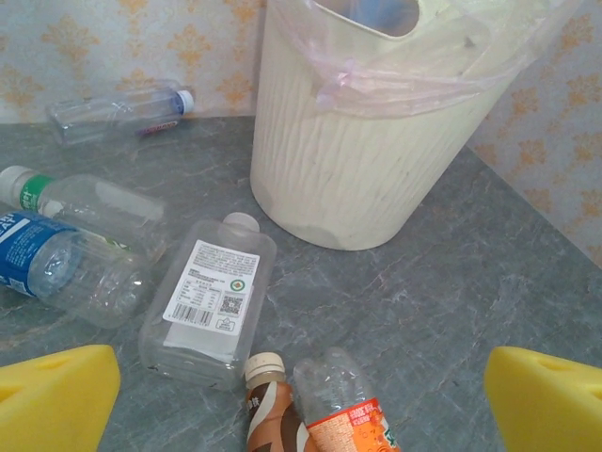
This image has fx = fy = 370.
- Turn the picture upside down. Is the orange label at 358,428 now to the left or right of the white label at 212,294?
- Left.
- Sweeping a sheet leftward across the whole view, which ends up covered last: the white label at 212,294 or the orange label at 358,428?
- The white label.
- Of two statements, 'the white-labelled bottle at 198,331 is left of the centre' and 'the white-labelled bottle at 198,331 is right of the centre', which is false, the first or the second?
- The second.
- If the photo is revealed on screen with an upward wipe, which of the orange label at 358,428 or the white-labelled bottle at 198,331 shows up first?
- The orange label.
